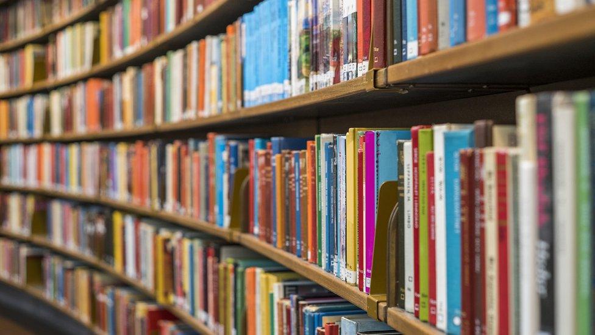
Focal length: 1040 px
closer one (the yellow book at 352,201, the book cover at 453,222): The book cover
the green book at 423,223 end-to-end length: 24 centimetres
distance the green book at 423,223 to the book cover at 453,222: 8 centimetres
